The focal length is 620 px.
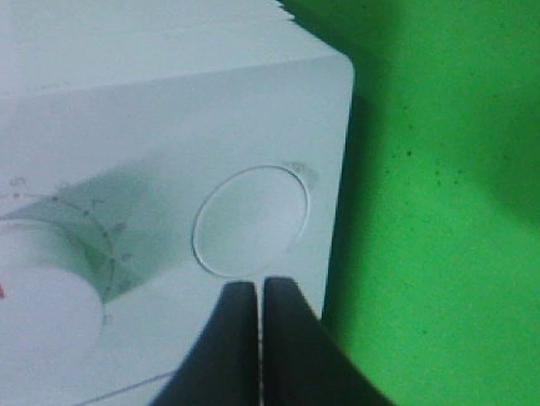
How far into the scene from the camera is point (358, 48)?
17.9 centimetres

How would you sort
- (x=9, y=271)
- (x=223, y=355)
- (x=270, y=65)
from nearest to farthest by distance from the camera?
(x=223, y=355), (x=9, y=271), (x=270, y=65)

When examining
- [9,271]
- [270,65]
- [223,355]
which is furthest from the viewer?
[270,65]

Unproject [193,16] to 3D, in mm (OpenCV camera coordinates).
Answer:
(-22, -54, 177)

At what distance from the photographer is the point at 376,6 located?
169 millimetres

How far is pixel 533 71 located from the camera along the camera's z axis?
13.0 cm

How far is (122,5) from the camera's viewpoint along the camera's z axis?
6.98 inches

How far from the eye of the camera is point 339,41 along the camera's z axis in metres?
0.19

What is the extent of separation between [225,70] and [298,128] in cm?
2.4

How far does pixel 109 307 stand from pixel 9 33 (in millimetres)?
72

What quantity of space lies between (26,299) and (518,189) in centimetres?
10.6

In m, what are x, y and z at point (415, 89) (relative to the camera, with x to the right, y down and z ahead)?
(0.037, -0.029, 0.161)

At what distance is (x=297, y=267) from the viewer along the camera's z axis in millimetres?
180

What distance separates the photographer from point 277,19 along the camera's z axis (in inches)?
7.06

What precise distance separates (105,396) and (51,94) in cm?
8.8

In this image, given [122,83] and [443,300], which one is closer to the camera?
[122,83]

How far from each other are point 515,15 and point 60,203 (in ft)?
0.34

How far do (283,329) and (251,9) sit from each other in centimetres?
11.7

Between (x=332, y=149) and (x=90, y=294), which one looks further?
(x=332, y=149)

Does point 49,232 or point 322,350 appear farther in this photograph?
point 49,232

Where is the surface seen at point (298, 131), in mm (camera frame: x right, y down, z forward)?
(7, -18, 157)

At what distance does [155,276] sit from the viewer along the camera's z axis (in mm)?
159

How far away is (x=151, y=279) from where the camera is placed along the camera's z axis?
15.9cm
